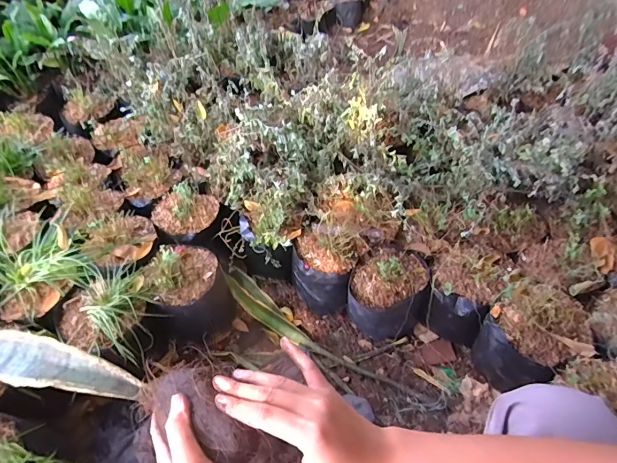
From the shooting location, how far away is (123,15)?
4.050 ft

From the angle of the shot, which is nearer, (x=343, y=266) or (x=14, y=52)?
(x=343, y=266)

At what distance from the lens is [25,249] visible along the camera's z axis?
0.748 m

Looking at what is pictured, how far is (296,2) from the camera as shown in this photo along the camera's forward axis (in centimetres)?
177.9

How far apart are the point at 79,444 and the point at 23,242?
0.420 m

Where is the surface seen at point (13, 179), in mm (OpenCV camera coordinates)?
(-719, -126, 910)

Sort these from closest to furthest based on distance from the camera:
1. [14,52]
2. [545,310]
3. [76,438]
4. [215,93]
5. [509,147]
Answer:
[545,310] < [76,438] < [509,147] < [215,93] < [14,52]

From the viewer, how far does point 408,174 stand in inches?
32.57

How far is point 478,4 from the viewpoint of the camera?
1.653m

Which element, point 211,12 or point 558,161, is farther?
point 211,12

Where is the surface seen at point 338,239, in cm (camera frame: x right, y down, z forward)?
(6.1, 1.6, 75.2)

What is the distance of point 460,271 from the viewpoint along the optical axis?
71.6 centimetres

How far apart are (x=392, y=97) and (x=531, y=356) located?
2.030 feet

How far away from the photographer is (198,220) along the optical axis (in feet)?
2.754

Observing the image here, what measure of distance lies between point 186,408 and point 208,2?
1.204 metres

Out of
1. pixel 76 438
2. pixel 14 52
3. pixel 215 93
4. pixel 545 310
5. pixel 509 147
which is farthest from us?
pixel 14 52

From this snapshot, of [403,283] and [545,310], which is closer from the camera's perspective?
[545,310]

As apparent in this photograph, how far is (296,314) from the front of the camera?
33.96 inches

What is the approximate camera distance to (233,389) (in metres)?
0.307

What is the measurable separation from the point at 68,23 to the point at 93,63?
21.3cm

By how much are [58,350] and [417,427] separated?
0.616m

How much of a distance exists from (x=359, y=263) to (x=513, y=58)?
30.71 inches

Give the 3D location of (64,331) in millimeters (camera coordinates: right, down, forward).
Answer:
(-427, 176, 655)
